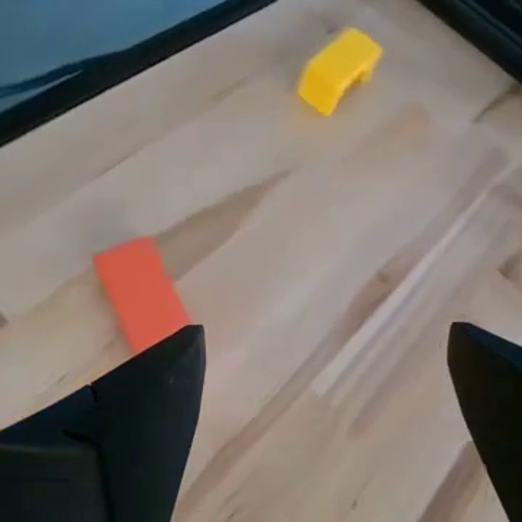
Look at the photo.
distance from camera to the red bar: 23.2 cm
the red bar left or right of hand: Left
